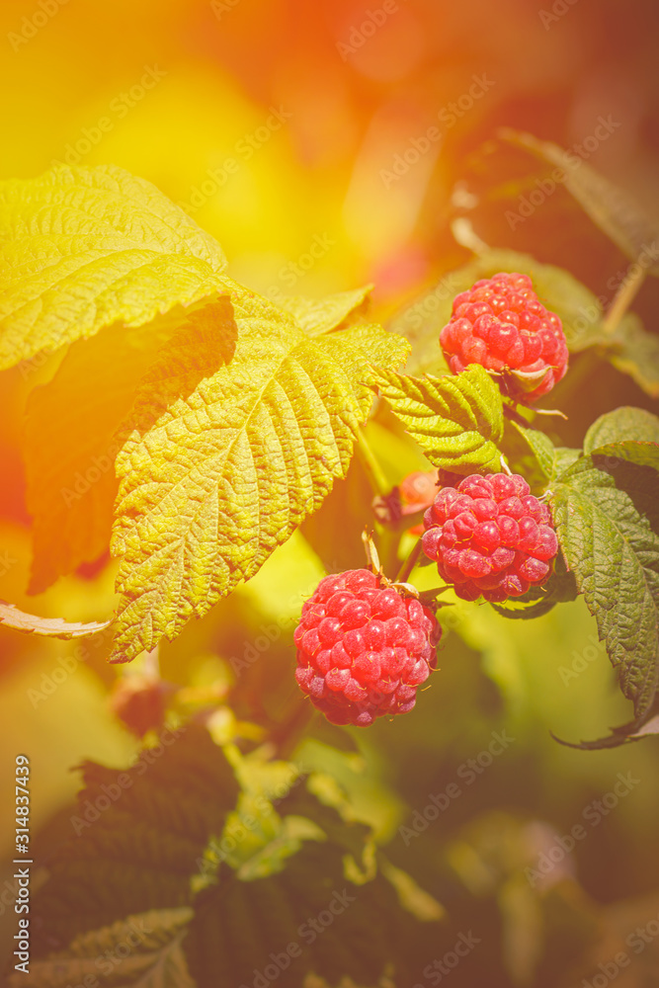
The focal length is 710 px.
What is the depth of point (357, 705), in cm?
8.3
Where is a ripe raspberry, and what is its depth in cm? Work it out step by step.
Pixel: (363, 648)
Edge pixels: (359, 725), (369, 571)
Size in the image = √((369 - 359)² + (725 - 571)²) = 154 px
True size ≈ 1.8 cm
Distance from the camera = focal length · true size / size in the image = 710 · 1.8 / 154 = 8.3 cm
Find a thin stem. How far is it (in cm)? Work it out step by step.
Pixel: (623, 299)
Edge pixels: (604, 334), (641, 265)
Size in the image = √((641 - 604)² + (334 - 265)²) = 78 px
True size ≈ 1.4 cm
Distance from the camera = focal length · true size / size in the image = 710 · 1.4 / 78 = 12.7 cm
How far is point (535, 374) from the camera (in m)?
0.086
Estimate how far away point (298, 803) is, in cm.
12.5
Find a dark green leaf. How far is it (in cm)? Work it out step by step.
Pixel: (136, 835)
Edge pixels: (41, 946), (215, 746)
Size in the image = √((215 - 41)² + (946 - 746)²) = 265 px
True size ≈ 4.2 cm
Distance from the camera = focal length · true size / size in the image = 710 · 4.2 / 265 = 11.3 cm
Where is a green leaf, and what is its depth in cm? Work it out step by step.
Pixel: (231, 453)
Edge pixels: (116, 658), (356, 326)
Size in the image = √((356 - 116)² + (658 - 326)²) = 410 px
True size ≈ 4.8 cm
Distance from the camera = focal length · true size / size in the image = 710 · 4.8 / 410 = 8.3 cm
